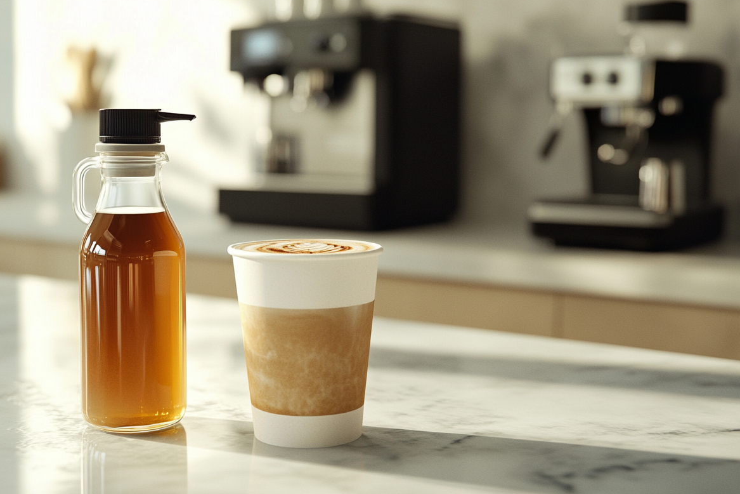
The real-world width of the glass syrup bottle is close to 6.1 centimetres.
The overall length of the white paper cup rim works out to 9.0 centimetres.
The paper coffee cup has a depth from the camera of 79.3 centimetres.
The real-world length of the paper coffee cup comes to approximately 11.9 centimetres.
The true width of the paper coffee cup is 7.2 centimetres.
Of the second espresso machine at <639, 141> and the black pump dispenser cap at <134, 125>, nearest the camera position is the black pump dispenser cap.
